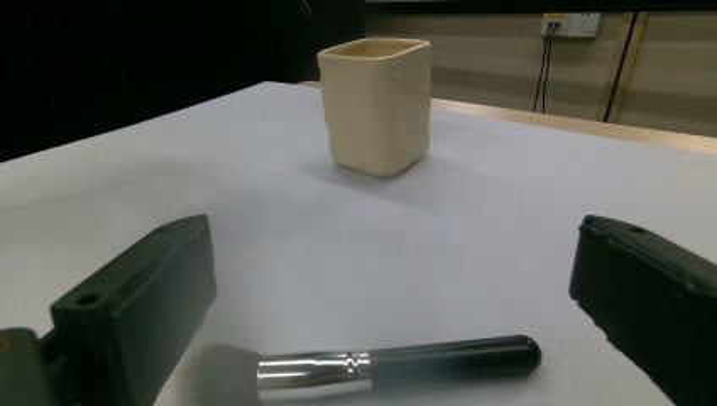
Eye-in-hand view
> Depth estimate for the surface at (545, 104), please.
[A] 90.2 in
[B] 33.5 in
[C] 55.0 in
[C] 55.0 in
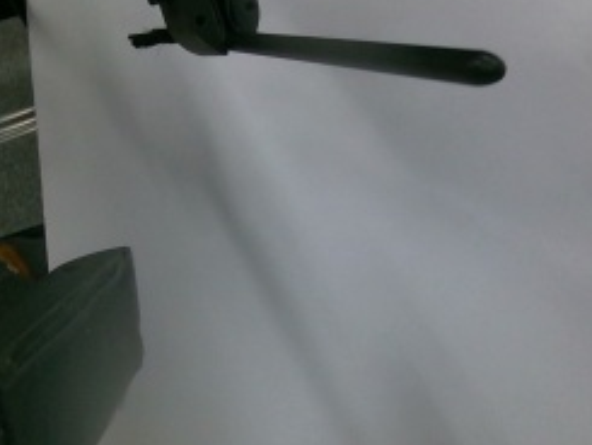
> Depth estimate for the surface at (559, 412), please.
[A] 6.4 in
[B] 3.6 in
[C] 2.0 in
[A] 6.4 in
